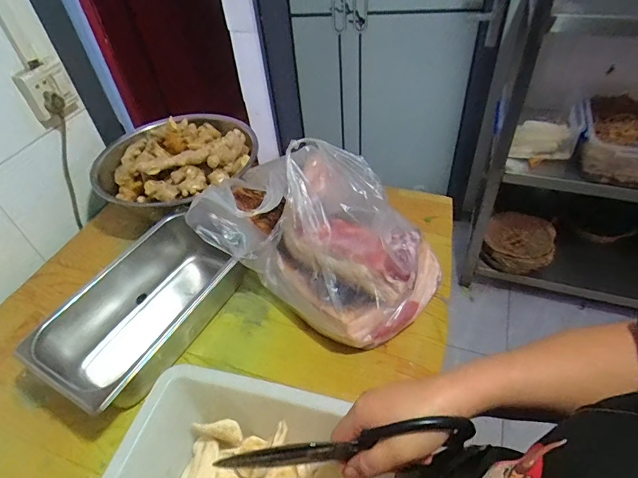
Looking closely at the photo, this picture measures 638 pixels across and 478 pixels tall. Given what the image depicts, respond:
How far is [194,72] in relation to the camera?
1938 mm

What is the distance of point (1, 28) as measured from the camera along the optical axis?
66.8cm

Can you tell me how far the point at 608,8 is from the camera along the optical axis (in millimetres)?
918

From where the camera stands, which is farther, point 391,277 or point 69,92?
point 69,92

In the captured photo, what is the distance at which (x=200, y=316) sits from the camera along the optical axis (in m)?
0.625

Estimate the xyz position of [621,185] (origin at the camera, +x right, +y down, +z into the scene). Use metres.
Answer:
(0.864, -0.153, 1.163)

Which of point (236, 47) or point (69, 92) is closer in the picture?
point (69, 92)

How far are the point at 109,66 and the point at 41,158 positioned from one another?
159.0 centimetres

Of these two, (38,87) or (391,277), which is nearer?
(391,277)

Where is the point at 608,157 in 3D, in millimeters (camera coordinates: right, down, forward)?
(837, -237, 1178)

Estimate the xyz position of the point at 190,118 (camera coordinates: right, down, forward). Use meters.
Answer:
(-0.287, -0.269, 0.909)

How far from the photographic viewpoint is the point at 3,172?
0.720m

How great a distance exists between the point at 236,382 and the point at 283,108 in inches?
55.57

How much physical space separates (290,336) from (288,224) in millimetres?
173

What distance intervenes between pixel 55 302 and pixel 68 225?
21.9 centimetres

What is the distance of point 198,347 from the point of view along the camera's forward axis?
0.619 meters

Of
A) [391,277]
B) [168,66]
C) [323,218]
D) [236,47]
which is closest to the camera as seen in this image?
[391,277]

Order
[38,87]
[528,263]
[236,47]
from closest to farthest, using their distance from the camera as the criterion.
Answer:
[38,87] < [528,263] < [236,47]

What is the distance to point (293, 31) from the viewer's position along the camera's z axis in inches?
57.18

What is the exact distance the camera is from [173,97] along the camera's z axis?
2.168 m

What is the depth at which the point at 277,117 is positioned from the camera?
1720mm

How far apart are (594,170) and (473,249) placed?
0.511 m

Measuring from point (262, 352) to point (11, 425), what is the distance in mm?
349
